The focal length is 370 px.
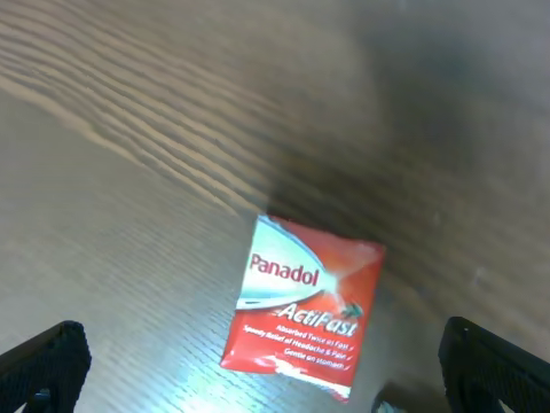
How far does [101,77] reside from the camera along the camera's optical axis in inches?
10.33

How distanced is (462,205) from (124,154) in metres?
0.221

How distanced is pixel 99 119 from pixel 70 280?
112 millimetres

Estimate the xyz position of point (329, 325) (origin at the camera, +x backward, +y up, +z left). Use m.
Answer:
(-0.191, -0.060, -0.027)

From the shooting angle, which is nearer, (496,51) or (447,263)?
(447,263)

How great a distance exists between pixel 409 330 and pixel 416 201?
77 mm

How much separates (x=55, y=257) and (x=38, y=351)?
196 mm

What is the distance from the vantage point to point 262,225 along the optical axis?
20.3 centimetres

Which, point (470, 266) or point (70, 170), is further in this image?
point (70, 170)

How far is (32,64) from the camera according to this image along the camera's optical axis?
0.268 metres

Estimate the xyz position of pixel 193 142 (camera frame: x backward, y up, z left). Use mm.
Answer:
(-249, 43, 56)

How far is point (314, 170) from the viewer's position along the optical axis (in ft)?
0.790

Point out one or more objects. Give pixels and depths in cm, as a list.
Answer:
- red Panadol box (304, 309): 19.2 cm

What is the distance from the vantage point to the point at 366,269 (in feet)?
0.647

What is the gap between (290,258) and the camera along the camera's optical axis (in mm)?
198

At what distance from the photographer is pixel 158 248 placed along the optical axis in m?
0.239

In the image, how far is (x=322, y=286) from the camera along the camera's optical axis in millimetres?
194

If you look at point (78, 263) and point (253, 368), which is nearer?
point (253, 368)
